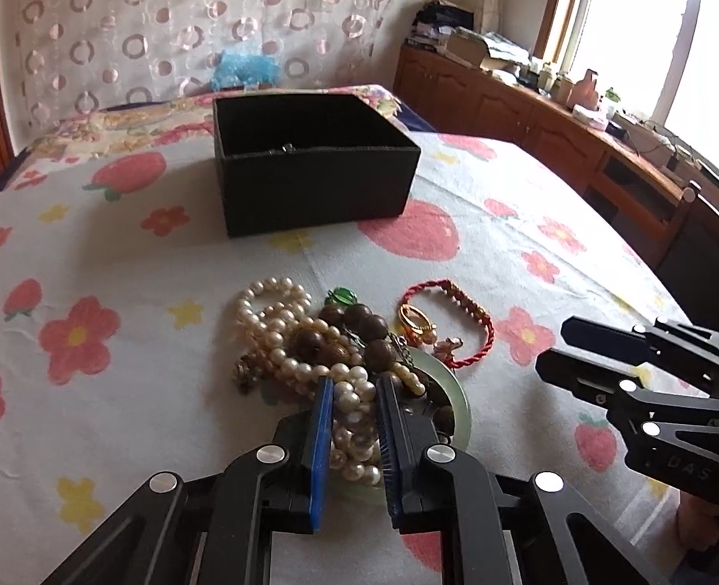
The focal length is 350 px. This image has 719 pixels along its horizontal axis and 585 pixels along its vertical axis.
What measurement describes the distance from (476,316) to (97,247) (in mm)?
250

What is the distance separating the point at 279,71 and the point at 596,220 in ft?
6.57

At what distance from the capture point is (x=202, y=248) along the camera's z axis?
0.20m

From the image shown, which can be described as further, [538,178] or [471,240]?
[538,178]

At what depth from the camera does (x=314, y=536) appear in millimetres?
109

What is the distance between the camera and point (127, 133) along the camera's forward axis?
0.92 m

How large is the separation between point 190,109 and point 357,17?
1260 millimetres

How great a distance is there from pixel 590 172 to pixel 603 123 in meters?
0.27

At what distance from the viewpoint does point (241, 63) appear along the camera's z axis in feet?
5.26

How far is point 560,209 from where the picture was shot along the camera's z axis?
1.094 feet

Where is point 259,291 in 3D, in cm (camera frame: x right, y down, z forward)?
(-5.3, -0.1, 18.2)

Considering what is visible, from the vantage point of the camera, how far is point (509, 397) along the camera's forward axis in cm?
16.6

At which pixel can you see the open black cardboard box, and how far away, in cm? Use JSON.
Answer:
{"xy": [318, 190], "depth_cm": 21.1}

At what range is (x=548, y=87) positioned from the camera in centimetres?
140.5

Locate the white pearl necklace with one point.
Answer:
[349, 414]

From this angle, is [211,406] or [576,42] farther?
[576,42]

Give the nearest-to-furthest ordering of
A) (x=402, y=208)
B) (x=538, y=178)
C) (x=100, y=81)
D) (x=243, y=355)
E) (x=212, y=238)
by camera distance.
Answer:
(x=243, y=355) → (x=212, y=238) → (x=402, y=208) → (x=538, y=178) → (x=100, y=81)

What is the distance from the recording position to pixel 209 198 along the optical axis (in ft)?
0.79

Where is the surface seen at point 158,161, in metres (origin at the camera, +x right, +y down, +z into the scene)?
(-0.184, -0.121, 0.269)
